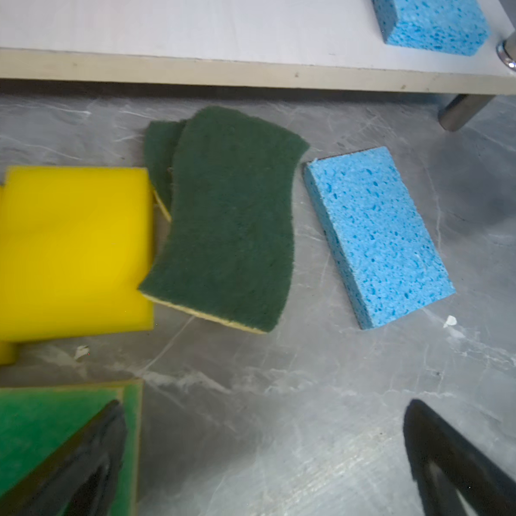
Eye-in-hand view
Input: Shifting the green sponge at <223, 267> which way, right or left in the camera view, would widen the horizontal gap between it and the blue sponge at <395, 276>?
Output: left
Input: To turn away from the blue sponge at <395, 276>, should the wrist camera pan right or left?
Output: left
